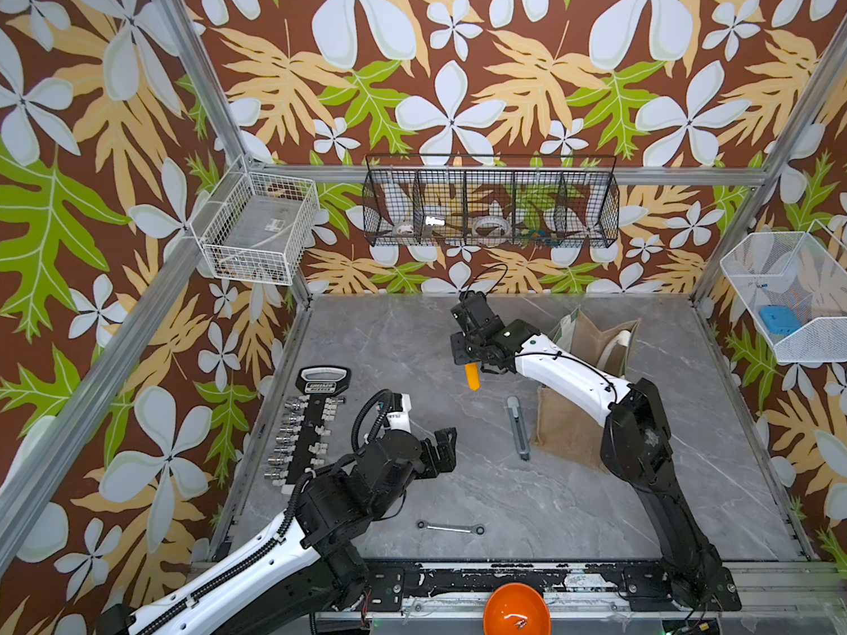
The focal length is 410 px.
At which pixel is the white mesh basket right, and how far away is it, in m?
(811, 302), 0.831 m
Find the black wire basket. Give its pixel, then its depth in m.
(522, 201), 0.982 m
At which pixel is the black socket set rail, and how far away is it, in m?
(299, 439), 0.933 m
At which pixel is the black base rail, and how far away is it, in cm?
(424, 585), 76.2 cm
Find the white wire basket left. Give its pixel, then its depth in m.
(254, 226), 0.861 m
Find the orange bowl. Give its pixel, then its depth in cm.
(516, 618), 72.0 cm
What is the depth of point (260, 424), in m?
1.02
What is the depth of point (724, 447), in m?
0.94
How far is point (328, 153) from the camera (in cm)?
92.0
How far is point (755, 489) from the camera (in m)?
0.88
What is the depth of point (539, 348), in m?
0.65
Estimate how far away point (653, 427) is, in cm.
58.9
